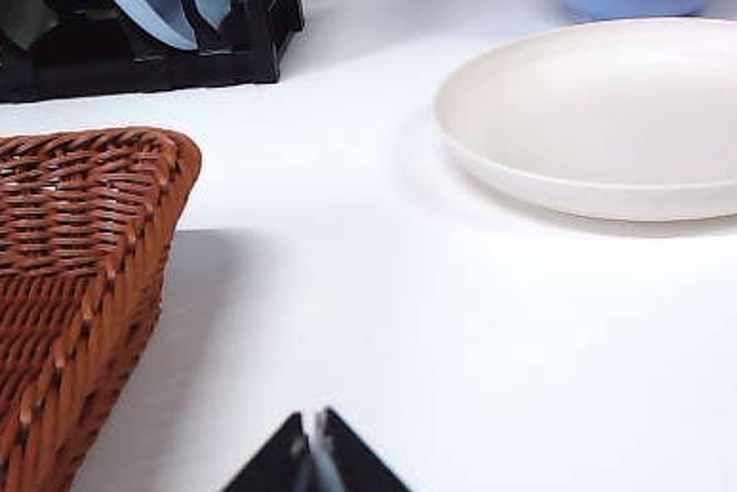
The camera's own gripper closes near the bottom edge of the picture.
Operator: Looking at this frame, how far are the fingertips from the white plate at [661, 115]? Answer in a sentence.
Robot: The straight-line distance between the gripper tips and the white plate at [661, 115] is 0.369 metres.
